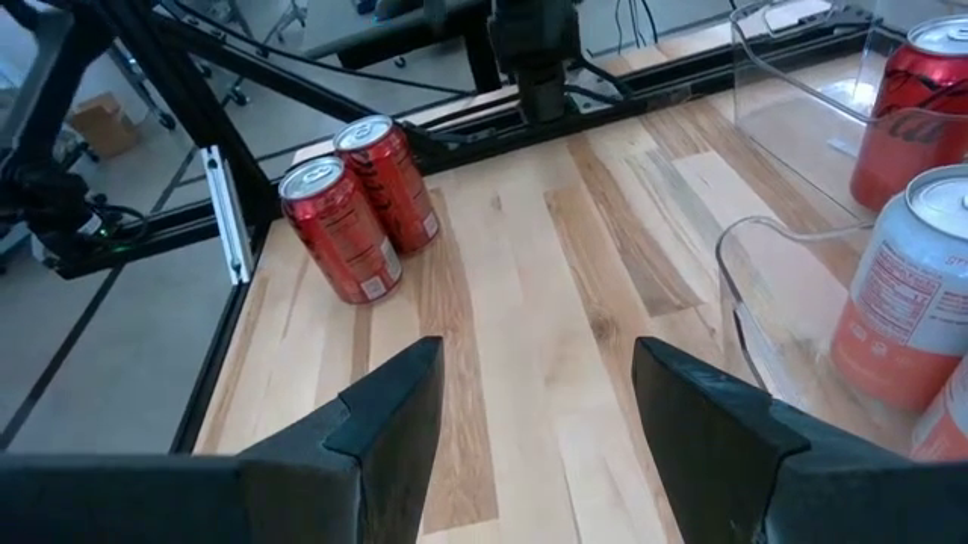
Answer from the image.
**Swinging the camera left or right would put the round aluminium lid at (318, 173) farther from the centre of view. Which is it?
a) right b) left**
a

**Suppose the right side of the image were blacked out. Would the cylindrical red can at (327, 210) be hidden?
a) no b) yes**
a

